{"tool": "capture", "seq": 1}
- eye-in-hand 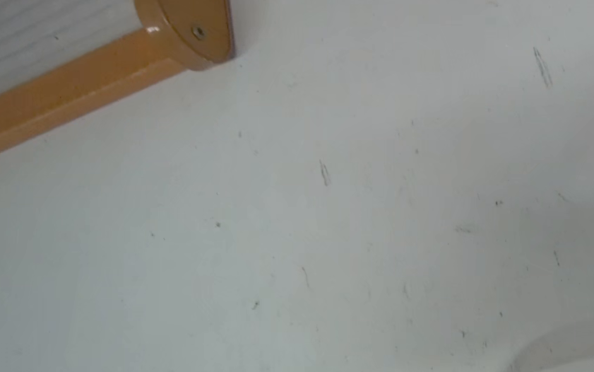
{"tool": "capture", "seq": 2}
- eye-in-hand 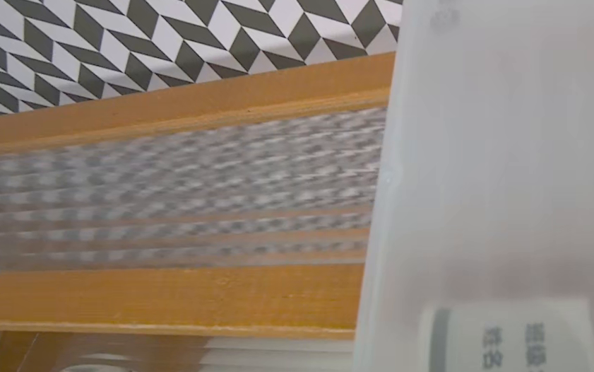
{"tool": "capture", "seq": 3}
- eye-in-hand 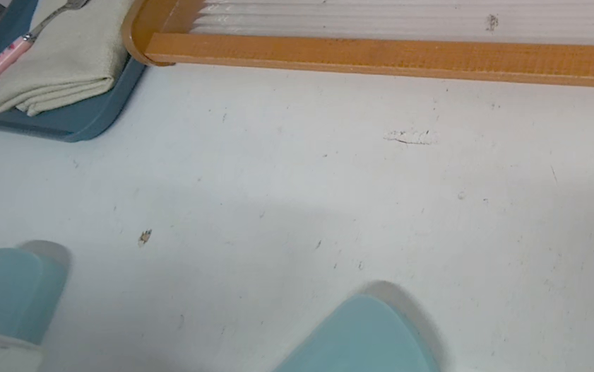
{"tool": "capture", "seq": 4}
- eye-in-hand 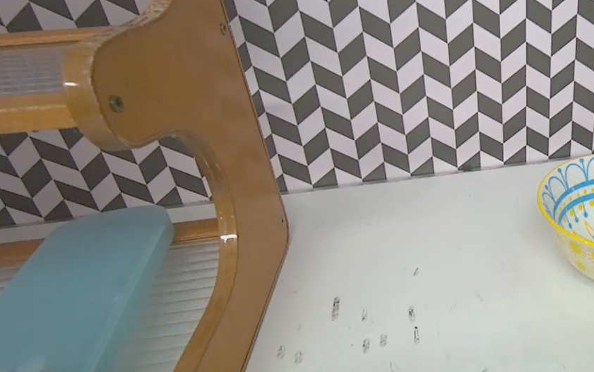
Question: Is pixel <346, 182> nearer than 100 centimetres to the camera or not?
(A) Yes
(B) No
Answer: (A)

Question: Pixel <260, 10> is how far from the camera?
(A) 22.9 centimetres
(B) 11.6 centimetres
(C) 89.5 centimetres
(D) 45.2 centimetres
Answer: (D)

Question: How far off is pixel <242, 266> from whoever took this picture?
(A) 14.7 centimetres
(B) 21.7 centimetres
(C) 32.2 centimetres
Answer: (C)

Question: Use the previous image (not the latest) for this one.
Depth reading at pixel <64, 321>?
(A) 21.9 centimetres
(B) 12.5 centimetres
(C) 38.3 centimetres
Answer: (C)

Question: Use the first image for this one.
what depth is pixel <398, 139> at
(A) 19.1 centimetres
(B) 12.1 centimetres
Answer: (A)

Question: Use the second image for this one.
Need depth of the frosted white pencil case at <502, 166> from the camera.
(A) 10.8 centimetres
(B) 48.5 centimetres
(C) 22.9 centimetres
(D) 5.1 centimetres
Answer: (A)

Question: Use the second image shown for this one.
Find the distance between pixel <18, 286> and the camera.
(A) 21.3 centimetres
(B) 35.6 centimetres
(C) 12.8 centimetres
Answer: (A)

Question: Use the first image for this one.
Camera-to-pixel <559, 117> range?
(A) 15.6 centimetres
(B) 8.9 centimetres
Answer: (A)

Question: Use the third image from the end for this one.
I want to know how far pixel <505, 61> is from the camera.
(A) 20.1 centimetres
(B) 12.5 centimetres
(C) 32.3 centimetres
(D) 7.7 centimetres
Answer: (B)

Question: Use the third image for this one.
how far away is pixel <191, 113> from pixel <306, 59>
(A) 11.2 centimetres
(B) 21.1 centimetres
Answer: (A)

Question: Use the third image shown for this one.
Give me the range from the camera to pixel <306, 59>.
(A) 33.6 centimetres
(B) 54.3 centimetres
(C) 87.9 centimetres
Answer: (A)

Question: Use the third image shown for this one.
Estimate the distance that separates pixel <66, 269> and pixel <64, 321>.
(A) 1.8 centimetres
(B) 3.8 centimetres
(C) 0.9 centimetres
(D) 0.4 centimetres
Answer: (B)

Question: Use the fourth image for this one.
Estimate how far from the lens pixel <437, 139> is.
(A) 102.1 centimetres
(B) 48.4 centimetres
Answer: (B)

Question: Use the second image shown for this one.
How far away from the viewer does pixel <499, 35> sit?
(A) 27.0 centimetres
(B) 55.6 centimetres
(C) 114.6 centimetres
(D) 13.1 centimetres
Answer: (D)

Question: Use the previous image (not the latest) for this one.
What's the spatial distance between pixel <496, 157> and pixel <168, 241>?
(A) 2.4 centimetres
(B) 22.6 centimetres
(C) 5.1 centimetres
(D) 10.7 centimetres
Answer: (B)

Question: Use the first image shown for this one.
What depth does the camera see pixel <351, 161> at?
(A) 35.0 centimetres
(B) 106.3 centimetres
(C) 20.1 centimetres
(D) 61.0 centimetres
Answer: (C)

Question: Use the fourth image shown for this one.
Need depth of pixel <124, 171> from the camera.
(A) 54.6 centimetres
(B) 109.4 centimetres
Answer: (A)

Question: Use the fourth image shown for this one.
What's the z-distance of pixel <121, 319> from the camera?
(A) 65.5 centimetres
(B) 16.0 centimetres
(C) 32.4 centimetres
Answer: (C)

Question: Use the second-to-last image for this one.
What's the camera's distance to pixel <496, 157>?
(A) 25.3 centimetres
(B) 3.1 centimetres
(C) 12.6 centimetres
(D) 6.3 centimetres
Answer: (A)

